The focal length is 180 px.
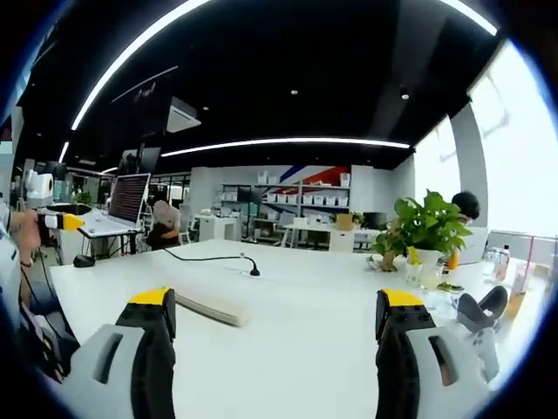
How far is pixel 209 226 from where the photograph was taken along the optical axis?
335.1cm

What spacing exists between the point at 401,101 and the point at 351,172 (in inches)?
118.37

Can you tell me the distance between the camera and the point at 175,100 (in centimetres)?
228.1

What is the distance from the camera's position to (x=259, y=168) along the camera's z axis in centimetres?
566.5

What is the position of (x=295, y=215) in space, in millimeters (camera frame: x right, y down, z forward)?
(530, 170, 5180)

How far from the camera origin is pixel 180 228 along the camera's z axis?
7.829 ft

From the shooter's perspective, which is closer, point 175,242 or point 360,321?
point 360,321

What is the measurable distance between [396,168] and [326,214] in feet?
8.11

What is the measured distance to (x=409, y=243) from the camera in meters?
0.61

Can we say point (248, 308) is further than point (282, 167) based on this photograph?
No

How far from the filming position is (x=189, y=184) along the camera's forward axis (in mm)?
5600

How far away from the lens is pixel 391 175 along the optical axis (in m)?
4.62

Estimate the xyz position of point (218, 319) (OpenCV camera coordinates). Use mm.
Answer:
(-123, 235, 326)

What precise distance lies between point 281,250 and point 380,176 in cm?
483.3

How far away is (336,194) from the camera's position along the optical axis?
196.38 inches

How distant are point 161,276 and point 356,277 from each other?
0.70 metres

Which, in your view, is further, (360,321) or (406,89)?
(406,89)
